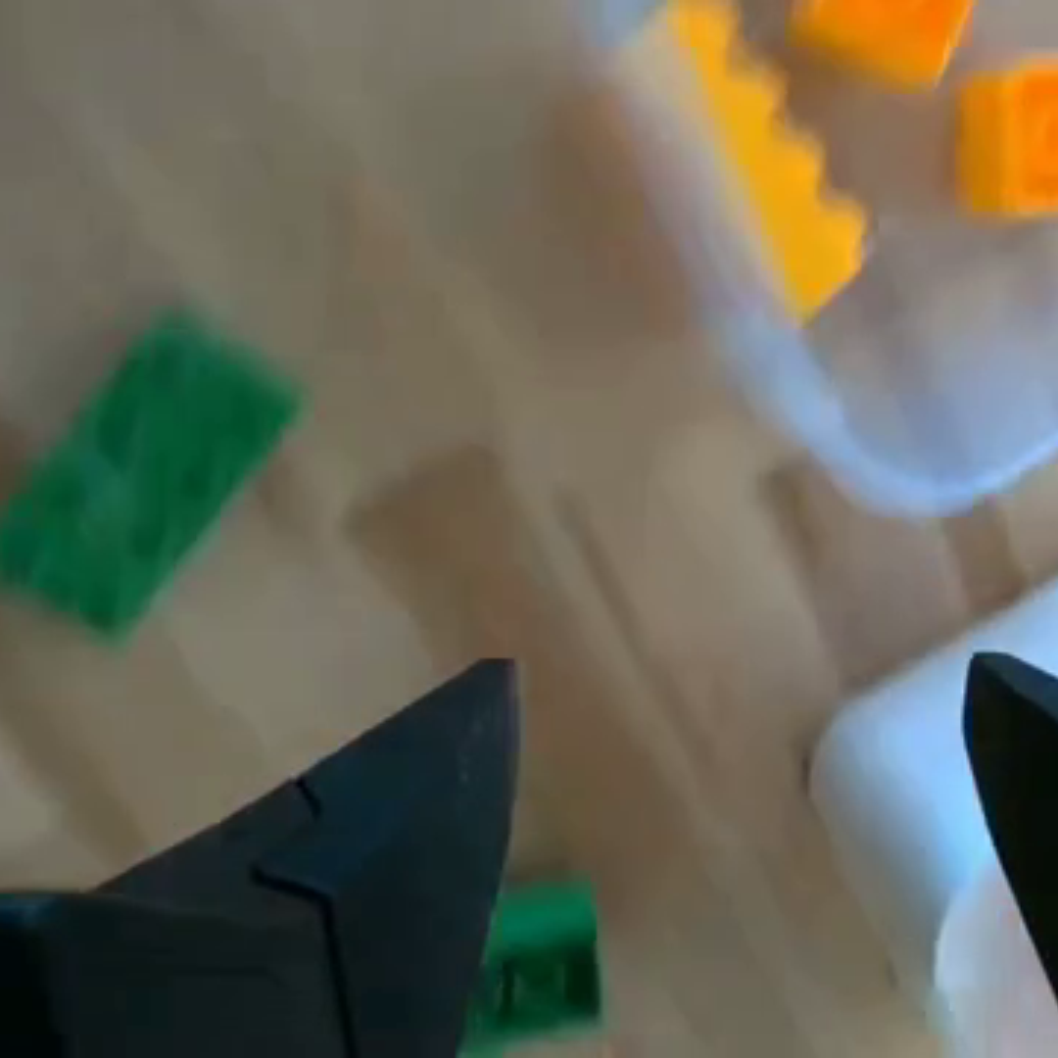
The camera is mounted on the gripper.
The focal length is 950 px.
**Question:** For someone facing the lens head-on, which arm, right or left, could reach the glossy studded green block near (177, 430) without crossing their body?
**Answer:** Right.

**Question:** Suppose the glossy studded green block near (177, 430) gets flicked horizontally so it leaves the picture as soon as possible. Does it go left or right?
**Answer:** Left.

